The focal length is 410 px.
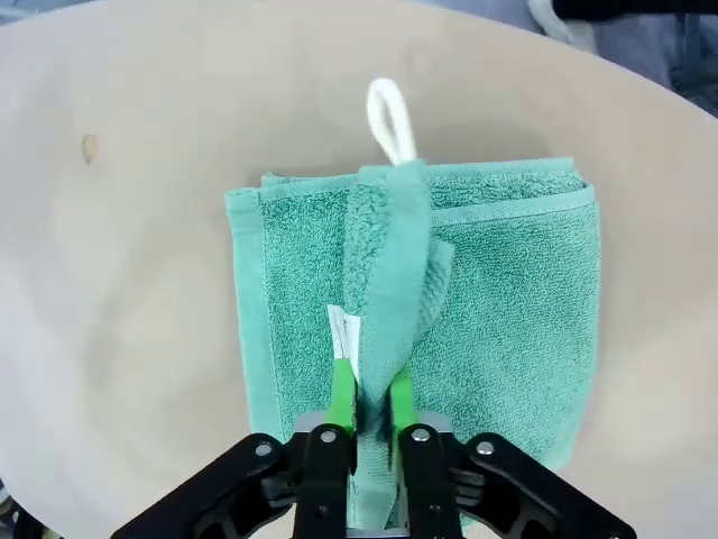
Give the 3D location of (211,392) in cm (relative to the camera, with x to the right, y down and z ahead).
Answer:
(-9.7, 7.4, 24.6)

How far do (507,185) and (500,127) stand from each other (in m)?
0.046

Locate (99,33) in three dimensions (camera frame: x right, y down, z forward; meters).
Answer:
(-0.169, -0.158, 0.189)

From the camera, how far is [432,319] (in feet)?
0.534

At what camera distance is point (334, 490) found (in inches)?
3.28

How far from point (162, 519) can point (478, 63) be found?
0.704ft

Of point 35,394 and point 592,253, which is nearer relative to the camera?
point 592,253

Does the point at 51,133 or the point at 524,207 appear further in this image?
the point at 51,133

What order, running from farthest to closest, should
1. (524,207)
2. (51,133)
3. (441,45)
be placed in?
1. (51,133)
2. (441,45)
3. (524,207)

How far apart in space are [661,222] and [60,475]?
56.7 cm

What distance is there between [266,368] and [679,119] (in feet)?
0.860

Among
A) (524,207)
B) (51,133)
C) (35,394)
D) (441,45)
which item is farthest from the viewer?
(35,394)

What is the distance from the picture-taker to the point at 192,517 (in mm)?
74

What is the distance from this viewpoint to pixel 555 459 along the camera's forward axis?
0.188m

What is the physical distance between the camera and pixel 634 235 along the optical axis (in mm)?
186

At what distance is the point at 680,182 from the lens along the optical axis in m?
0.173

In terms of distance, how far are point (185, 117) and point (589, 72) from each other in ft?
0.713

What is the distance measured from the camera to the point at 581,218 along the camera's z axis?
155 millimetres

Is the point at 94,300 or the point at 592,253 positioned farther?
the point at 94,300

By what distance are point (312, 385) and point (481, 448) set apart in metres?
0.112

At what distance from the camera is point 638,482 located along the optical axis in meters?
0.228

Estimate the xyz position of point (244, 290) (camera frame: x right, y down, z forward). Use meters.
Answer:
(-0.055, 0.006, 0.188)

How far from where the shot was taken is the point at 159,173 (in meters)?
0.210
